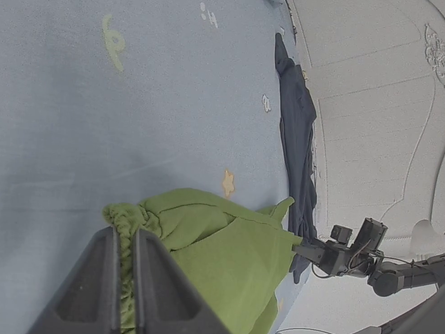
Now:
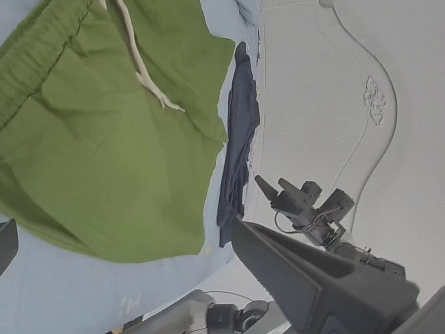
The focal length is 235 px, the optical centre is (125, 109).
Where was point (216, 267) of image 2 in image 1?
[293, 301]
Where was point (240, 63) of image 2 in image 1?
[284, 72]
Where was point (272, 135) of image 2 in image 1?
[332, 124]
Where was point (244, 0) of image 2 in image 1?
out of view
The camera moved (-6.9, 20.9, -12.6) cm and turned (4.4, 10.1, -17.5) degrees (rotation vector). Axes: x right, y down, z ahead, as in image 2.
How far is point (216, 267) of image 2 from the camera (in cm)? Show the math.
Match in image 1: (293, 301)
Lens distortion: too large to triangulate
Estimated depth ~ 60.7 cm
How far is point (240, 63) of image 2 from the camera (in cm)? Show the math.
Match in image 1: (284, 72)
Lens distortion: too large to triangulate
Estimated depth ~ 71.5 cm
